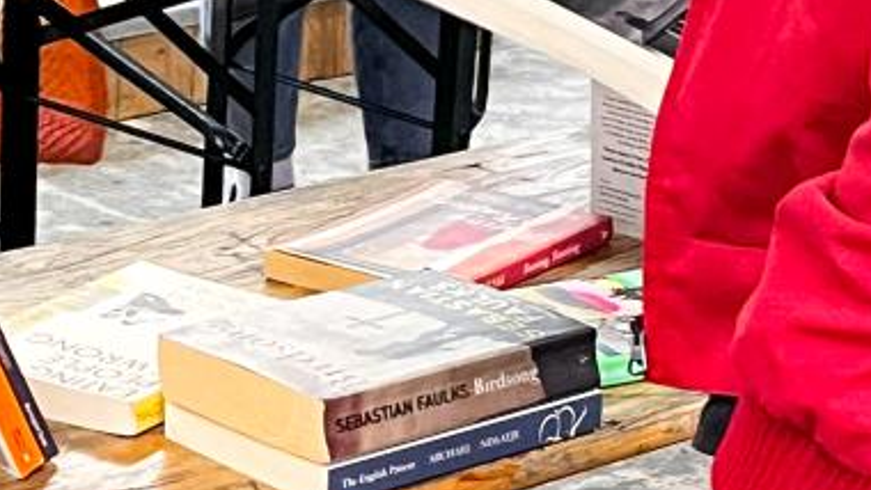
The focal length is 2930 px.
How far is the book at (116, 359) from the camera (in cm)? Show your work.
Opposite edges: (40, 408), (262, 295)
Physical size ≈ 17.6 cm
Apparent size = sqrt((262 - 40)^2 + (408 - 295)^2) = 249 px
Depth = focal length * physical size / apparent size = 2930 * 17.6 / 249 = 207.1 cm
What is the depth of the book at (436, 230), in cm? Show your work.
Opposite edges: (263, 269), (609, 221)
Physical size ≈ 27.2 cm
Apparent size = sqrt((609 - 263)^2 + (269 - 221)^2) = 349 px
Depth = focal length * physical size / apparent size = 2930 * 27.2 / 349 = 228.4 cm
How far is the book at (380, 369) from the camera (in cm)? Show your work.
Opposite edges: (168, 410), (592, 328)
Physical size ≈ 27.8 cm
Apparent size = sqrt((592 - 168)^2 + (410 - 328)^2) = 432 px
Depth = focal length * physical size / apparent size = 2930 * 27.8 / 432 = 188.6 cm
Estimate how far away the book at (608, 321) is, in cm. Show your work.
Opposite edges: (523, 294), (641, 294)
Physical size ≈ 8.5 cm
Apparent size = 641 - 523 = 118 px
Depth = focal length * physical size / apparent size = 2930 * 8.5 / 118 = 211.1 cm
